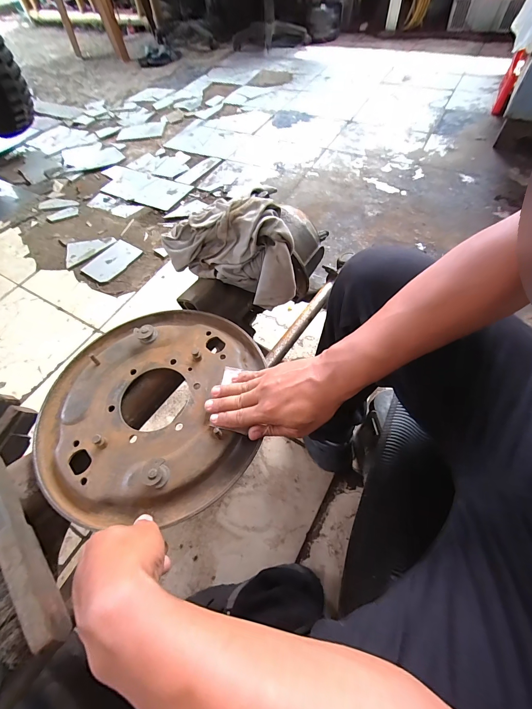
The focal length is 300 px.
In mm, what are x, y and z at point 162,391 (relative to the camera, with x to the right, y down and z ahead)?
(-157, 56, 449)

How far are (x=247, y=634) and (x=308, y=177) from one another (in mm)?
1424

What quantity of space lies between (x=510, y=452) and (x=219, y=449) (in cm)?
30.4

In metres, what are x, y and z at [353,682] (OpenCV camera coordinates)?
(0.045, 0.167, 0.151)

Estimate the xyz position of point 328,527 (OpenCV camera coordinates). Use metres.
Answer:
(0.129, 0.360, 0.614)

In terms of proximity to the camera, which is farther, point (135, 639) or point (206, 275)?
point (206, 275)

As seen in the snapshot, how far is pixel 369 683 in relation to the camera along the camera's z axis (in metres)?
0.151

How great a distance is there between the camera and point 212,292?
0.484 meters

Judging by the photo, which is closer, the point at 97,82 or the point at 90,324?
the point at 90,324

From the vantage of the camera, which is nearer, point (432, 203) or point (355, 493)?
point (355, 493)

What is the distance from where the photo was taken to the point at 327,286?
1.626 ft

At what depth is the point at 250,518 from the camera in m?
0.632

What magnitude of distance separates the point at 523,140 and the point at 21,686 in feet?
6.050

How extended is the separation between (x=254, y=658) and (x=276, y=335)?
0.748 metres

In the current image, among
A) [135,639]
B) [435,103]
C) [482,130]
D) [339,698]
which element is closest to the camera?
[339,698]

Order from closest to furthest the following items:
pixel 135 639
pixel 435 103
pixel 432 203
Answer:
pixel 135 639
pixel 432 203
pixel 435 103

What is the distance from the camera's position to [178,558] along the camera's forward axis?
1.952 ft

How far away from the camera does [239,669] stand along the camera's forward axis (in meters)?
0.160

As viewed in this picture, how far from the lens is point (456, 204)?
1.074m

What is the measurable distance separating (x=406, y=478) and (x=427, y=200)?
1078 millimetres

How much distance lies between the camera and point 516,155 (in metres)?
1.162

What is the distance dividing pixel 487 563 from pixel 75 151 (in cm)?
202.6

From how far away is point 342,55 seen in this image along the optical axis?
72.12 inches
